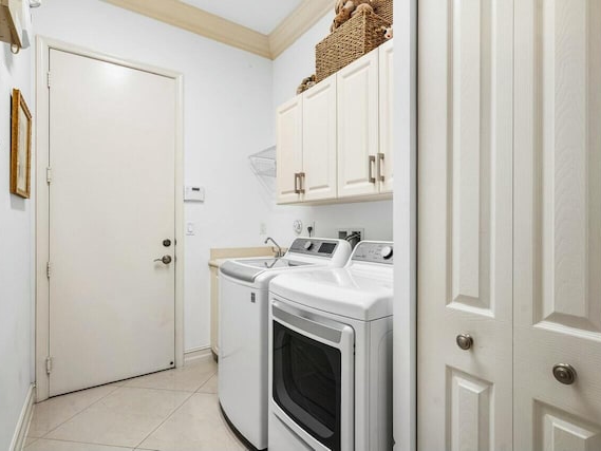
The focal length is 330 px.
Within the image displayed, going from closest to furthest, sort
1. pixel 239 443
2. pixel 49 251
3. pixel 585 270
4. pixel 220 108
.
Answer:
pixel 585 270
pixel 239 443
pixel 49 251
pixel 220 108

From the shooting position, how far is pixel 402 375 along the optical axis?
997 millimetres

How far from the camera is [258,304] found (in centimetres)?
159

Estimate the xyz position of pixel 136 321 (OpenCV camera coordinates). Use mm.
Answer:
(-1232, 725, 2534)

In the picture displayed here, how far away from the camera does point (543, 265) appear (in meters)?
0.73

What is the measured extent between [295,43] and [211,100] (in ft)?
2.89

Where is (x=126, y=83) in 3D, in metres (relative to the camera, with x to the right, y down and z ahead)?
(-1.29, -1.05, 2.49)

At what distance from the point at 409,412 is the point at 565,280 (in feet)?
1.88

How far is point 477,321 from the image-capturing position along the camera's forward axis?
0.84m

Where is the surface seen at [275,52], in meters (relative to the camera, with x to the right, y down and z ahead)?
(-0.24, -1.63, 3.12)

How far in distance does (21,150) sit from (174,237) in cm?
114

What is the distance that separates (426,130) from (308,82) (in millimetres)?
1512

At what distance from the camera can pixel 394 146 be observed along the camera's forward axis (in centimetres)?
102

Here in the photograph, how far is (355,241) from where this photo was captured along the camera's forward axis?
2242 mm

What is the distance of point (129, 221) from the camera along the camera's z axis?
2.50 metres

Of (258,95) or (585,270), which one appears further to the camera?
(258,95)

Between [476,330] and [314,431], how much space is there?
770 millimetres

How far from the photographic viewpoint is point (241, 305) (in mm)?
1724

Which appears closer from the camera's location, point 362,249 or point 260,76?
point 362,249

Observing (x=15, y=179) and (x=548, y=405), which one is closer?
(x=548, y=405)

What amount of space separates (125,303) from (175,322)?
0.41 m

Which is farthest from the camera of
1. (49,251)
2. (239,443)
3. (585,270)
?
(49,251)

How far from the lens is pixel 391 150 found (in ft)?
5.23
